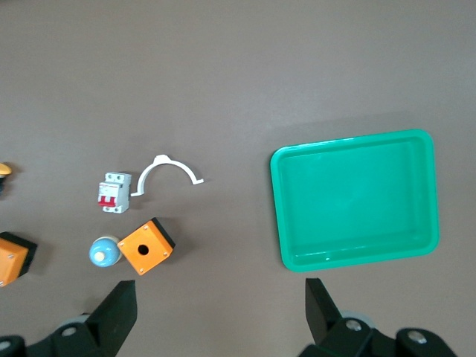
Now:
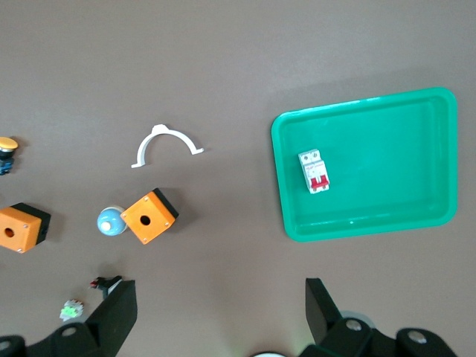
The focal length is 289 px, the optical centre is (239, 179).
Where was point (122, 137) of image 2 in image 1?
[122, 166]
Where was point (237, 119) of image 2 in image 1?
[237, 152]
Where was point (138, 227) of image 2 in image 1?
[135, 256]
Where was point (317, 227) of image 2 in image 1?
[312, 257]
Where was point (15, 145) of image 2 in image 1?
[8, 171]
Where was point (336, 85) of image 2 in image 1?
[328, 124]
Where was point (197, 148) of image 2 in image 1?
[197, 178]
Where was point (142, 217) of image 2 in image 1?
[140, 246]
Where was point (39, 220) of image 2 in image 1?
[26, 250]
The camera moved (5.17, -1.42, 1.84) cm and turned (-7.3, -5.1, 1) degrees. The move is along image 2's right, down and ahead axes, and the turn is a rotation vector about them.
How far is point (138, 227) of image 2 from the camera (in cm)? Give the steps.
In image 1: (135, 256)
Lens distortion: small
Corrected for the turn = (135, 256) rotated by (7.3, 5.1, -1) degrees = (166, 218)
Shift in x = 166 − 138 = 28 px
Pixels from centre = 166 − 239 = -73 px
Depth = (focal length × move right − pixels from centre × move ahead) / shift = (289 × 5.17 − (-73) × 1.84) / 28 = (1494.13 − (-134.32)) / 28 = 1628.45 / 28 = 58.2 cm
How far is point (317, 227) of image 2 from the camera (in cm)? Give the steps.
In image 1: (312, 257)
Lens distortion: small
Corrected for the turn = (312, 257) rotated by (7.3, 5.1, -1) degrees = (339, 219)
Shift in x = 339 − 317 = 22 px
Pixels from centre = 339 − 239 = 100 px
Depth = (focal length × move right − pixels from centre × move ahead) / shift = (289 × 5.17 − 100 × 1.84) / 22 = (1494.13 − 184) / 22 = 1310.13 / 22 = 59.6 cm
